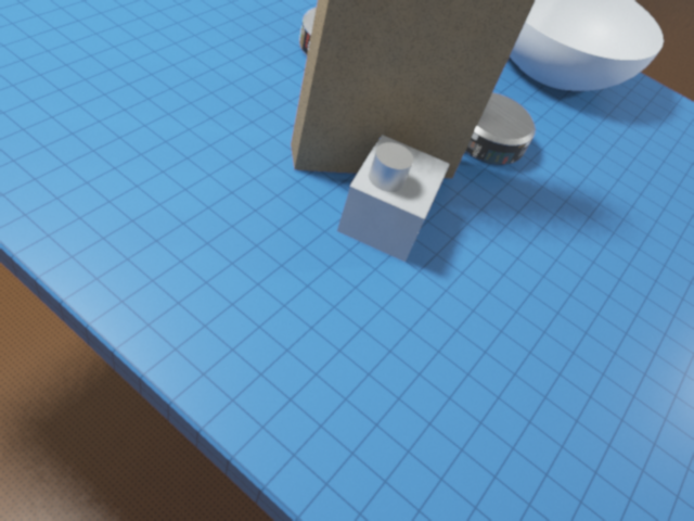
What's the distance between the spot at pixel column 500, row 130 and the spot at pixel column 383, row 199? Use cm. 20 cm.
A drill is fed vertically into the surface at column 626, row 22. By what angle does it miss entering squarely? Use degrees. 75 deg.
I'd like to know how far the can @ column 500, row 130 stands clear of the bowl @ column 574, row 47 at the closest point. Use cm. 8 cm.
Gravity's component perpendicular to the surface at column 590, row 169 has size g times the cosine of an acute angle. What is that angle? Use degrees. 0 deg.
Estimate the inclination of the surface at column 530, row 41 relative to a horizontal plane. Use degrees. 81 deg.
